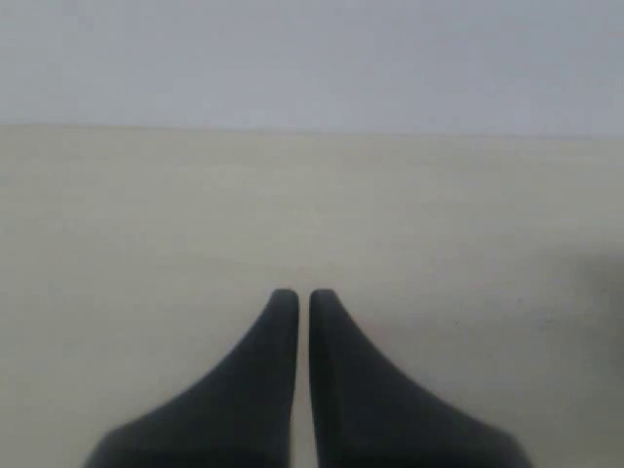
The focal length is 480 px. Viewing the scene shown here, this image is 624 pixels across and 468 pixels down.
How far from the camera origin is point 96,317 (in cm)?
38.0

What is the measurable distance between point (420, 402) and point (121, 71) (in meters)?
0.651

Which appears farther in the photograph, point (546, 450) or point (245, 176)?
point (245, 176)

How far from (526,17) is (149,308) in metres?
0.517

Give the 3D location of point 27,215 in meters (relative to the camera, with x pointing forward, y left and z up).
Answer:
(0.496, 0.289, -0.004)

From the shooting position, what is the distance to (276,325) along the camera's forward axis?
9.2cm

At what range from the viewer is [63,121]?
2.216 ft

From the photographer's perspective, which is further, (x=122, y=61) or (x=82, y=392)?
(x=122, y=61)

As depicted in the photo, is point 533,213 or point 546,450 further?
point 533,213

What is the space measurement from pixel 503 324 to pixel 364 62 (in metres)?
0.367

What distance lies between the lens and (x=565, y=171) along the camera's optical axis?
0.591 meters

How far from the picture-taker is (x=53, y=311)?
0.385 m

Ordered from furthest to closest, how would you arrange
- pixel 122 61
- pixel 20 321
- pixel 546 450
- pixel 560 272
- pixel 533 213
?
pixel 122 61 → pixel 533 213 → pixel 560 272 → pixel 20 321 → pixel 546 450

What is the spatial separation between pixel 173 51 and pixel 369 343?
23.44 inches

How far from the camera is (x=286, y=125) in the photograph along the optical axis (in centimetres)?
66.4

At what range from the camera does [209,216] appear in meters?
0.498

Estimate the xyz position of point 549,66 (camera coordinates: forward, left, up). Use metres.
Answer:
(0.599, -0.295, 0.180)

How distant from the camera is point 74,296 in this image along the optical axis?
39.9 cm

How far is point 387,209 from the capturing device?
1.692ft

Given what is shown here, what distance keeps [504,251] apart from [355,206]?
155 mm

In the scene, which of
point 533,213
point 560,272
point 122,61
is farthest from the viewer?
point 122,61

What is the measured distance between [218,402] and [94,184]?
0.541 metres

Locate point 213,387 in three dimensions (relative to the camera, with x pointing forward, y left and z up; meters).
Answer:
(0.071, 0.014, -0.026)
